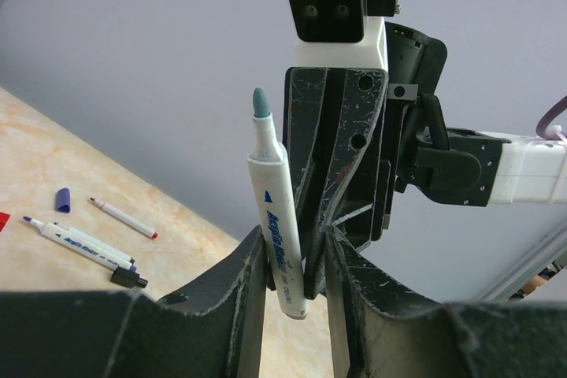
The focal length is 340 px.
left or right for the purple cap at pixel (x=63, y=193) left
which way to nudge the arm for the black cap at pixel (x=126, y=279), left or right left
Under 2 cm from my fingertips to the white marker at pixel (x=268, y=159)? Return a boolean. false
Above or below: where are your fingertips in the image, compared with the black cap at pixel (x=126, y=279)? above
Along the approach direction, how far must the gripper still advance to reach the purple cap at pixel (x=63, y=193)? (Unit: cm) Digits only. 15.4
